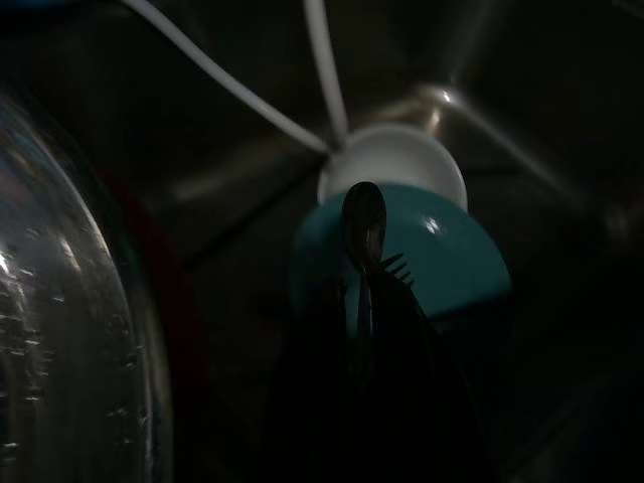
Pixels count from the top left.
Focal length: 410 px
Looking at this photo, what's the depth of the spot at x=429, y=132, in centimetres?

About 53.1 cm

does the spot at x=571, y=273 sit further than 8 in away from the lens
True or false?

True

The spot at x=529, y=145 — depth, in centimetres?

About 51.4 cm

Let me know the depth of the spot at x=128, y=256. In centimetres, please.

About 8.7 cm

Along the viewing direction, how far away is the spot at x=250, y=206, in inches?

About 17.5 in

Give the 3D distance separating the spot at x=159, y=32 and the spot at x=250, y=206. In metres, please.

About 0.191 m

